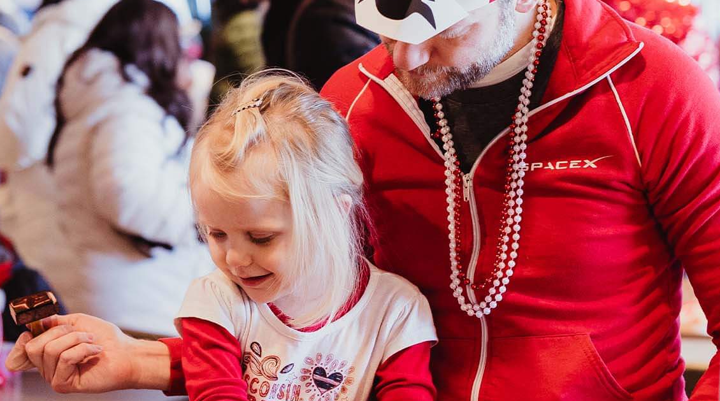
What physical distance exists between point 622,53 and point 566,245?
230 millimetres

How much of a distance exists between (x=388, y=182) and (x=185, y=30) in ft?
20.9

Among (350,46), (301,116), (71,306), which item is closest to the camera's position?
(301,116)

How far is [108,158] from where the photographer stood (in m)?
3.61

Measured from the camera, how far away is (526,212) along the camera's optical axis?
1716 millimetres

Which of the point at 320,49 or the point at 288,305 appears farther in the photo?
the point at 320,49

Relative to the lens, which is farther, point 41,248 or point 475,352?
point 41,248

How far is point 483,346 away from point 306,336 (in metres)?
0.22

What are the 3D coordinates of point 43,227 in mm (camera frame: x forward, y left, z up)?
(3909, 867, -73)

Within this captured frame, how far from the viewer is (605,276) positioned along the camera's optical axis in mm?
1705

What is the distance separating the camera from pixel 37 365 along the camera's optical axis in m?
1.69

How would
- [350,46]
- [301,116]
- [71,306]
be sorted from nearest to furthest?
[301,116], [350,46], [71,306]

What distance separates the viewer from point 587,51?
5.56 feet

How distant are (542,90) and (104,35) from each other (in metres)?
2.19

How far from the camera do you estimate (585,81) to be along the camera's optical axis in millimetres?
1679

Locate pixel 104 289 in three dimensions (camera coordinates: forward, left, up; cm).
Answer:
(374, 67, -23)

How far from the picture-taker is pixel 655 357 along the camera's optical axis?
174 centimetres

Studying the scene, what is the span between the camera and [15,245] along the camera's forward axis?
396 centimetres

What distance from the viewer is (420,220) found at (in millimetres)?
1771

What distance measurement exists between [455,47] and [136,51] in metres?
2.17

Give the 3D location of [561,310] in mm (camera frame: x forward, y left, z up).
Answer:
(1700, -236, -129)

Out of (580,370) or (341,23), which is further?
(341,23)

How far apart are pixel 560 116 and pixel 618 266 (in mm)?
188
